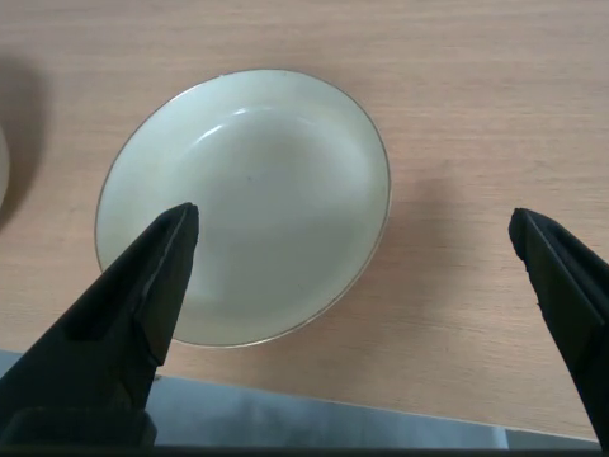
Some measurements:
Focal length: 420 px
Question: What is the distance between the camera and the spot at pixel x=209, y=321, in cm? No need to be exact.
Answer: 20

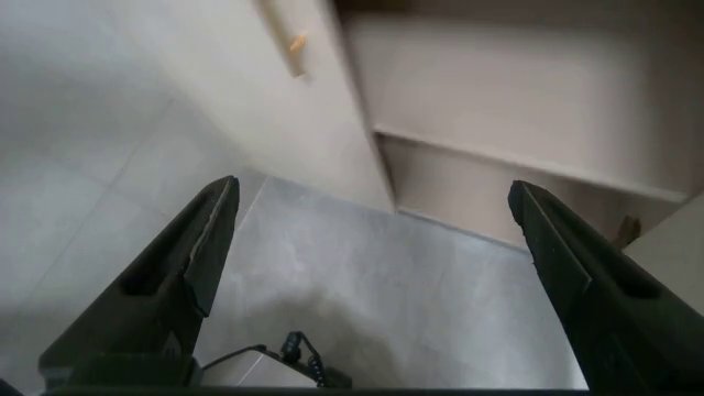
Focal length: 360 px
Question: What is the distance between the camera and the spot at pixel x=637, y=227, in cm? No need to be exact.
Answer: 52

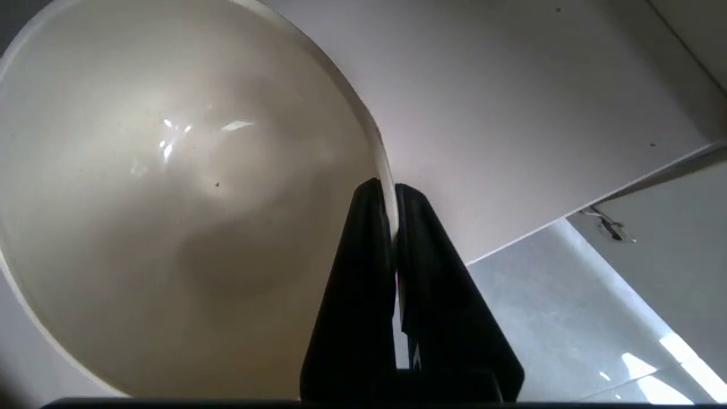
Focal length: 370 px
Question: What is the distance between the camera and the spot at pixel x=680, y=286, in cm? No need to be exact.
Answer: 30

